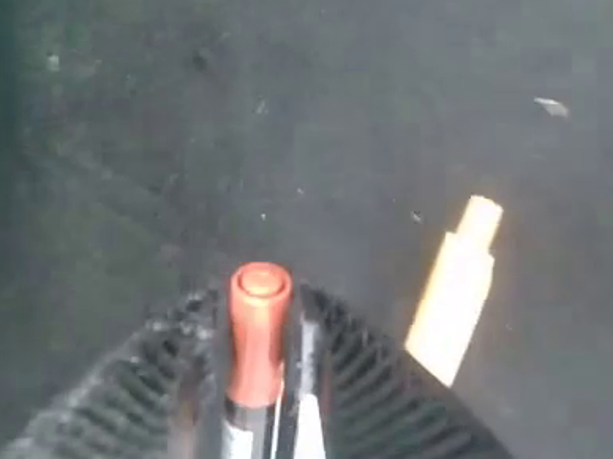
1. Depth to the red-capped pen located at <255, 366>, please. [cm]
Depth: 12.8 cm.
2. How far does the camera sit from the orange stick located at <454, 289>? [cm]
Roughly 17.6 cm from the viewpoint.
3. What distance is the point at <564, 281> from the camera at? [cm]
Close to 17.8 cm.
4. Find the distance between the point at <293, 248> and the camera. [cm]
17.5 cm.
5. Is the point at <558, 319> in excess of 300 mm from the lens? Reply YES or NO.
NO
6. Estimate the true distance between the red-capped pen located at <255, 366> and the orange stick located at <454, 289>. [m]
The distance is about 0.067 m.
